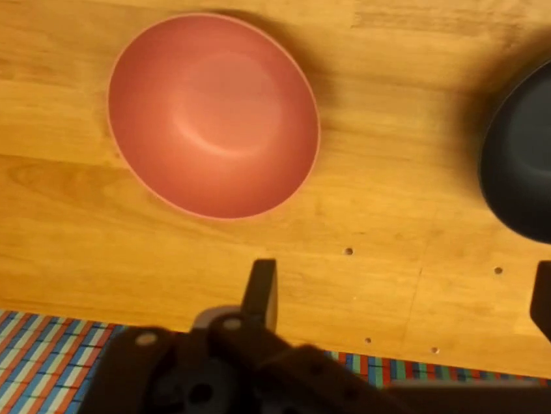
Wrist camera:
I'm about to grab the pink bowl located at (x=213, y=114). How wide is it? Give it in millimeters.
171 mm

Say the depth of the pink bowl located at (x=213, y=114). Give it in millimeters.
445 mm

